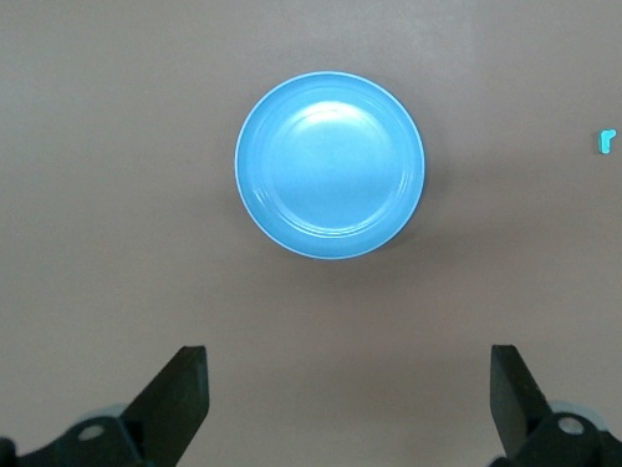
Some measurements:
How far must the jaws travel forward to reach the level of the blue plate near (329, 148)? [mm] approximately 363 millimeters
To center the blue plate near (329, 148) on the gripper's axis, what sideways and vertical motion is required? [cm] left by 4.6 centimeters; up by 5.7 centimeters
